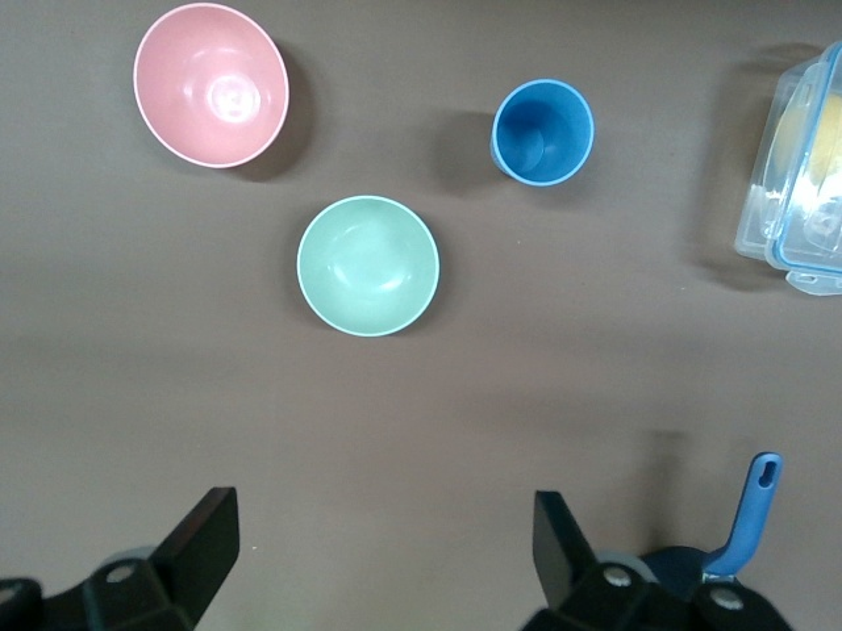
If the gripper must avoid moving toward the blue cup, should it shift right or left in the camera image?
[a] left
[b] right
a
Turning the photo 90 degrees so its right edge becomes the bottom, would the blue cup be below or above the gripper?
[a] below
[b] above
a
